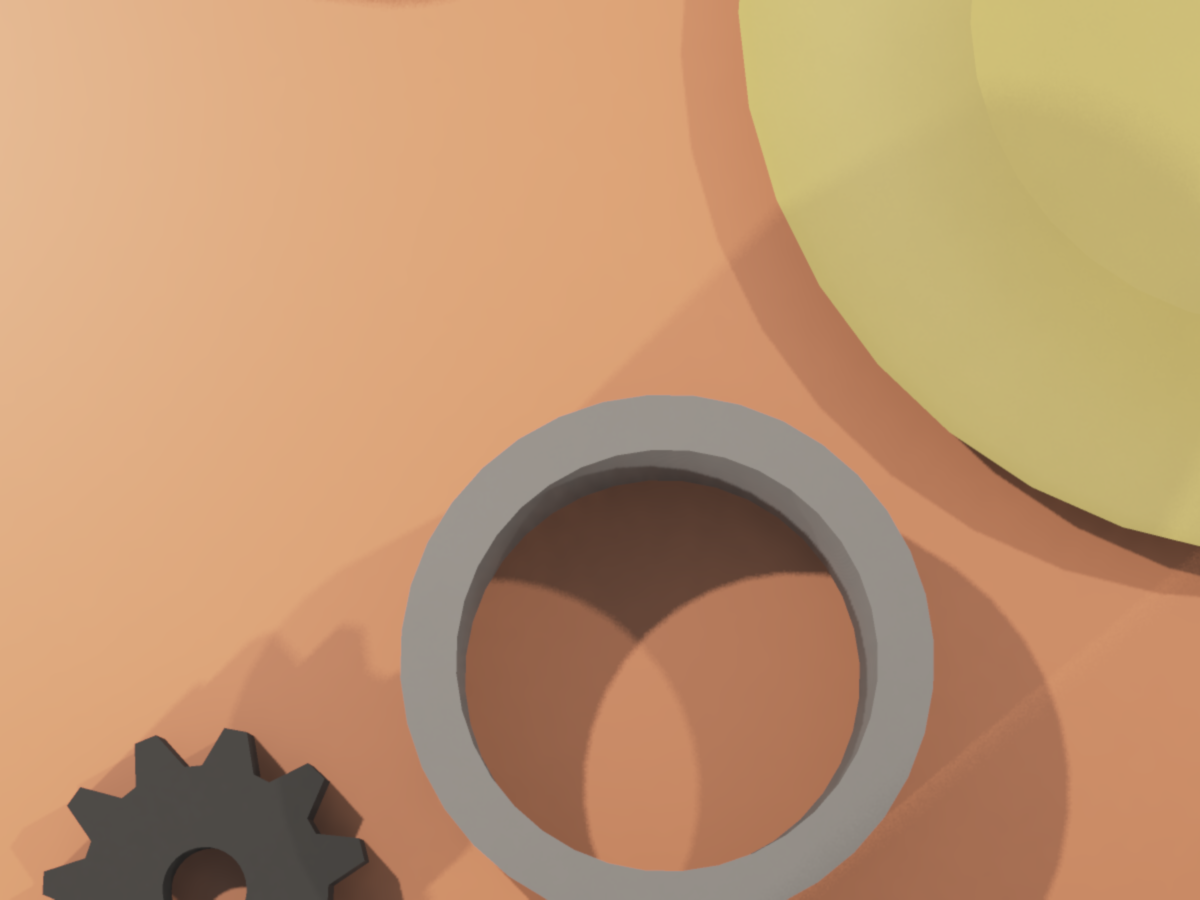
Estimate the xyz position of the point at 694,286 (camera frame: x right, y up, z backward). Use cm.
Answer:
(1.8, 3.2, -74.1)

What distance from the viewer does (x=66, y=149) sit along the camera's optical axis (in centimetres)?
74.4

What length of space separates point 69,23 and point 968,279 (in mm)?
183

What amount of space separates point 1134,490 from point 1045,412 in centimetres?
2.2

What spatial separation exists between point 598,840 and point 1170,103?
181 millimetres

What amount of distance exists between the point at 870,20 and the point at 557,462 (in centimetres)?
11.5

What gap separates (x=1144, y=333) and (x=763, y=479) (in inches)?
3.47

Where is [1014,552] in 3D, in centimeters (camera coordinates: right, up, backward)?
(8.0, -2.0, -73.5)

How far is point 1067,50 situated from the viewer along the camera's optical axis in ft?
2.437

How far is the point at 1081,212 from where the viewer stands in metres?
0.739

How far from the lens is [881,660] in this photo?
2.244ft

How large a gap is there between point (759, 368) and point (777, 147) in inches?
1.72

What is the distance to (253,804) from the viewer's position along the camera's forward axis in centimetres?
71.3

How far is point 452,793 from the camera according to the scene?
68.1cm

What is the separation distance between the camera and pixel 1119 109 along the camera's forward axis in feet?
2.432

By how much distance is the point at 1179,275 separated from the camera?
73.7cm

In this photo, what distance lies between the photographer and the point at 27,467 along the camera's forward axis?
73.7cm

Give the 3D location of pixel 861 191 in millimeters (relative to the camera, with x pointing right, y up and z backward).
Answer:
(50, 50, -730)
